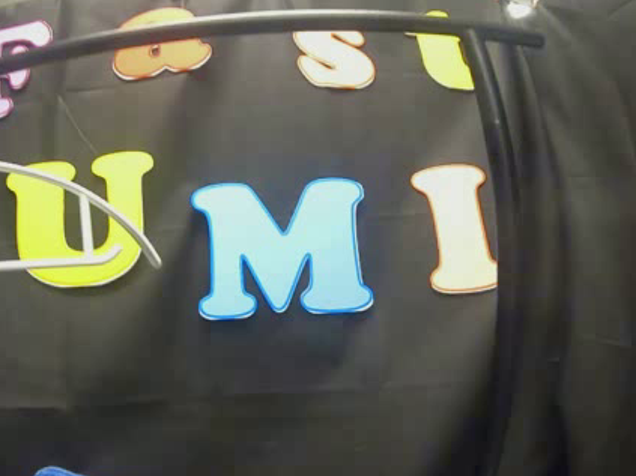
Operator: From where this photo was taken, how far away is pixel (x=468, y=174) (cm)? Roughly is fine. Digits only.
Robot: 101
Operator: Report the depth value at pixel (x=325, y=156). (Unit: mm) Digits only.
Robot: 989
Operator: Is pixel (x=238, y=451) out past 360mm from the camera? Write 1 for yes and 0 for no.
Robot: 1
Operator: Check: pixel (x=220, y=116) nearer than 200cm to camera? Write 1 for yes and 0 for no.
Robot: 1
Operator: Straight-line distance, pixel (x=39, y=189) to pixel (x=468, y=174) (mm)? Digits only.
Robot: 905
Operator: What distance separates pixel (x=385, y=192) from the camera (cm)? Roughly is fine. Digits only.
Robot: 99
